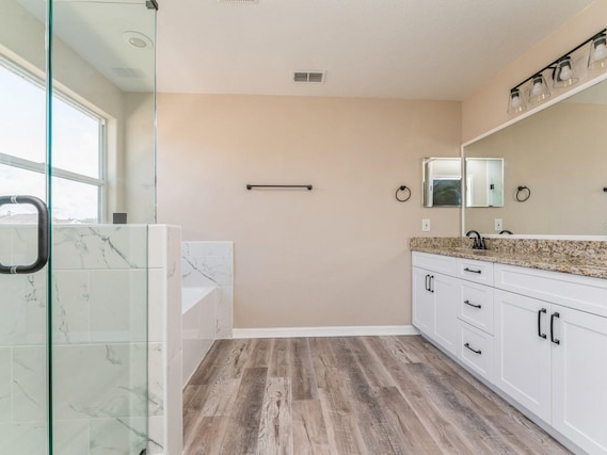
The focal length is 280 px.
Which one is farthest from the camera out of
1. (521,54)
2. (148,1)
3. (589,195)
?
(521,54)

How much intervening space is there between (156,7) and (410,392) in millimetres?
2533

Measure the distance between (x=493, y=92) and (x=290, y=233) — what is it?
2161 millimetres

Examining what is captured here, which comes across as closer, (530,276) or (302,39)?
(530,276)

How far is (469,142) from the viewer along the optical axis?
270 centimetres

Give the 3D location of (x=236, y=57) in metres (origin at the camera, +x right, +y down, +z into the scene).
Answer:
(-0.51, -1.29, 2.11)

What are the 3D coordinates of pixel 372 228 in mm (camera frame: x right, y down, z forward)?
(675, 10, 2740)

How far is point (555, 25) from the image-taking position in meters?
1.80

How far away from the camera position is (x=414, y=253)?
8.93 ft

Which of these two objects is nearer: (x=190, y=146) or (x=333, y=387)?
(x=333, y=387)

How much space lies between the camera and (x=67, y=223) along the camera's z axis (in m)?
1.00

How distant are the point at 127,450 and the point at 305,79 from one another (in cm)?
262

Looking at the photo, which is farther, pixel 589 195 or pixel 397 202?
pixel 397 202

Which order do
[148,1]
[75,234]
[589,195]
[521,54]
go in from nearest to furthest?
[75,234]
[148,1]
[589,195]
[521,54]

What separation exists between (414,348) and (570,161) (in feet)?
5.71

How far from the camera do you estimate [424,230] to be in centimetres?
278

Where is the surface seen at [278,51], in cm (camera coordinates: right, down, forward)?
(-18, -129, 205)

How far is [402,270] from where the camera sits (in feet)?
9.07

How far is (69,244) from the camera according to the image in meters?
1.01

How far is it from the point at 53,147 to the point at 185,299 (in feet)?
5.04

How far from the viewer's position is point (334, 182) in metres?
2.72

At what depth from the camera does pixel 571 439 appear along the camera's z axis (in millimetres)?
1233

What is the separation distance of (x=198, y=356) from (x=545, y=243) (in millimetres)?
2606
